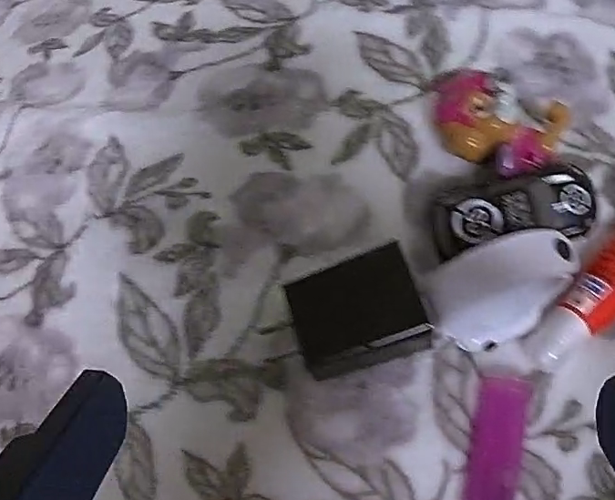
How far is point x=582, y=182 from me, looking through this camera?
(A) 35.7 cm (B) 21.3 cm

(B) 21.3 cm

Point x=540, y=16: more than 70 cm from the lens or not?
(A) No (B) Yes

(A) No

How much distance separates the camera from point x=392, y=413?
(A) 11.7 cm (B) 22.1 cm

(B) 22.1 cm

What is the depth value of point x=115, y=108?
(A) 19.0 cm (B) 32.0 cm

(B) 32.0 cm

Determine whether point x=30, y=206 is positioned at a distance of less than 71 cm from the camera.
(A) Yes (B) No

(A) Yes

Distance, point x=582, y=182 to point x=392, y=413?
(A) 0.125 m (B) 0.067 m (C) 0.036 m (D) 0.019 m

(A) 0.125 m

